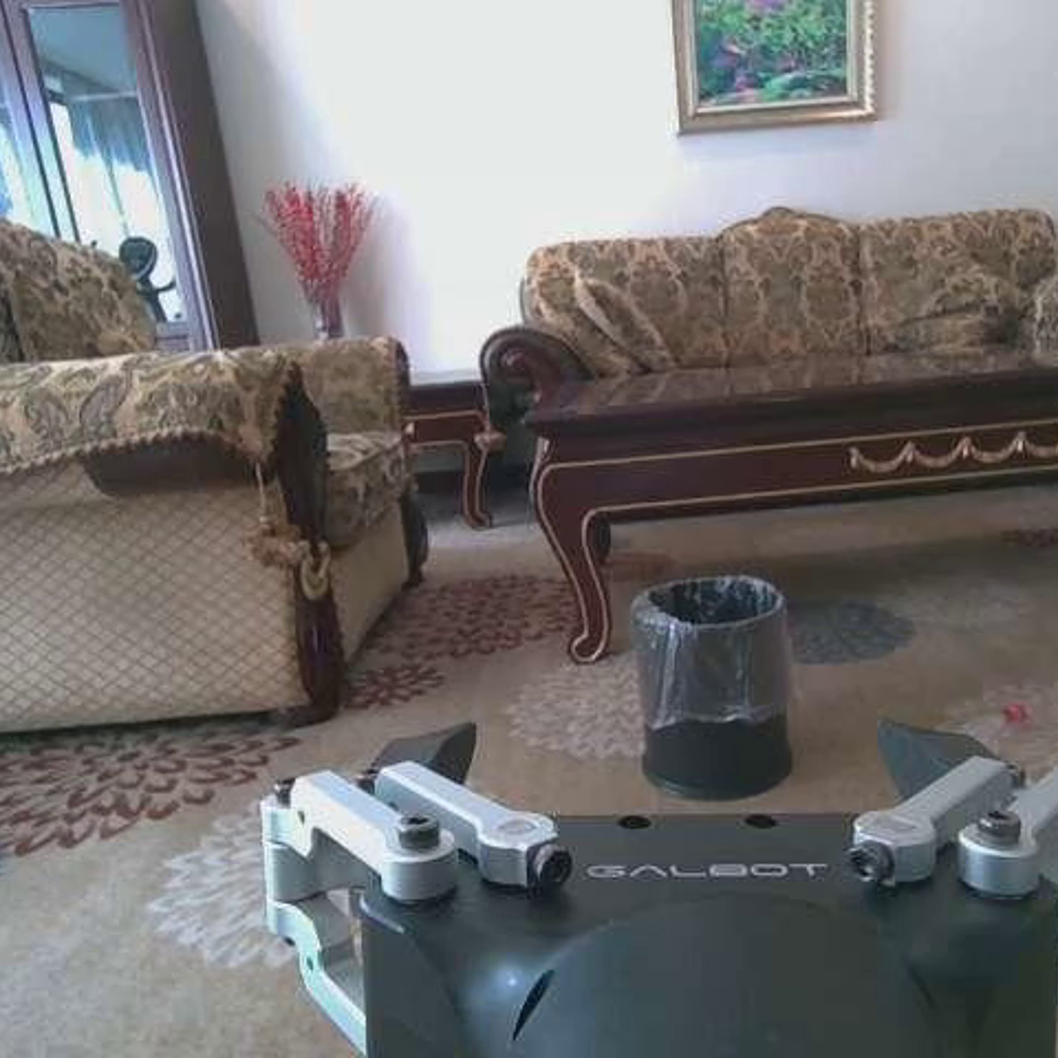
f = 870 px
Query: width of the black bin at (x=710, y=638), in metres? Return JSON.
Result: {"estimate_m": 0.209}
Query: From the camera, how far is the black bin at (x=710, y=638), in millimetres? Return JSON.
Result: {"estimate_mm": 1147}
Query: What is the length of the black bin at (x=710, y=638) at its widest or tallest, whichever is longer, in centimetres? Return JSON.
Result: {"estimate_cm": 33.6}
